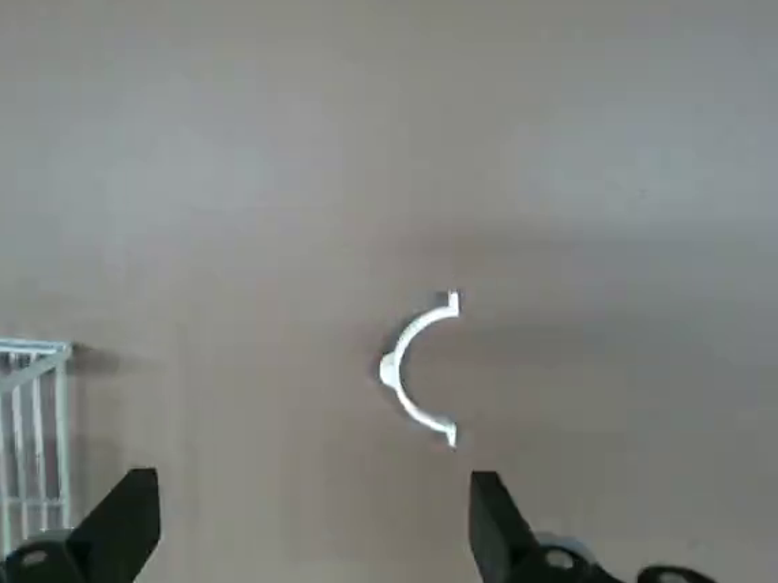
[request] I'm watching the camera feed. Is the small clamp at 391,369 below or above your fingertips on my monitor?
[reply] above
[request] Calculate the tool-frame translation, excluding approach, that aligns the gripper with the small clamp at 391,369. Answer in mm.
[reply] 47 millimeters to the right, then 55 millimeters down
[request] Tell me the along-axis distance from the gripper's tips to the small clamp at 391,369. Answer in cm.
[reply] around 35.3 centimeters
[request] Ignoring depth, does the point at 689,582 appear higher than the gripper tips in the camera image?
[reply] no
